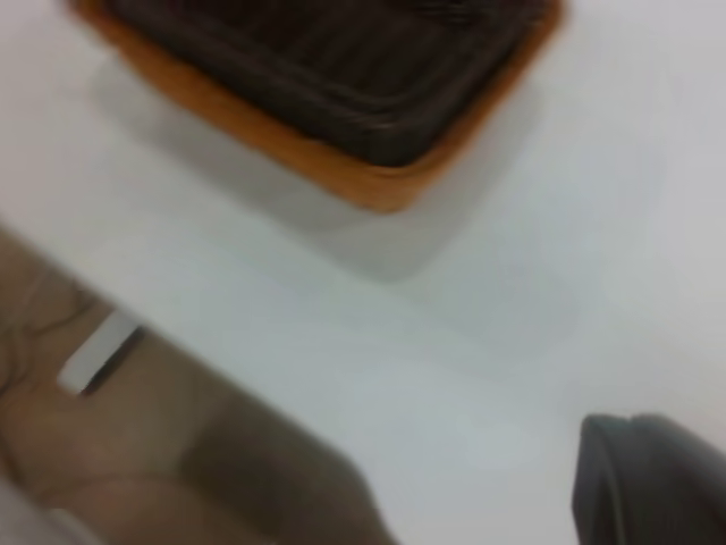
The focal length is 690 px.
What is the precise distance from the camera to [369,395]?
0.417 m

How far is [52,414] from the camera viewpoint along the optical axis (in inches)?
48.88

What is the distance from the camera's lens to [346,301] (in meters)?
0.445

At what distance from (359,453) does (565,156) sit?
251 mm

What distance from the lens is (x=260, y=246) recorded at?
0.464 m

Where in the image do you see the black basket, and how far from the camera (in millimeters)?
(340,68), 485 millimeters

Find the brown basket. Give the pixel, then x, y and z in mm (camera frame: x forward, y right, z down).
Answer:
(374, 183), at (396, 10, -55)

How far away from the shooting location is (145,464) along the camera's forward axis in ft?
3.925

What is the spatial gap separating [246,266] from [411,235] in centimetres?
11.2

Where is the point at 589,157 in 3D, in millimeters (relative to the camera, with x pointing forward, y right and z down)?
(484, 162, -85)

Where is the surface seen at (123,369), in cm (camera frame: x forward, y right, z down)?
(127.7, -43.0, 16.8)

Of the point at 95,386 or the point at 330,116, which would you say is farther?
the point at 95,386

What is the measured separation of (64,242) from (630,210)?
38.1 centimetres

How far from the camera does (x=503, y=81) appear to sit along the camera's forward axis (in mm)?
407

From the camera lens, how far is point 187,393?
1255 millimetres

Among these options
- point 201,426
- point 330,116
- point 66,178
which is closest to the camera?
point 330,116

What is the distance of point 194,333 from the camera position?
1.435 feet

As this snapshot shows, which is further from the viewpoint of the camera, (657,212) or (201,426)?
(201,426)

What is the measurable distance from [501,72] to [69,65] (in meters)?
0.338
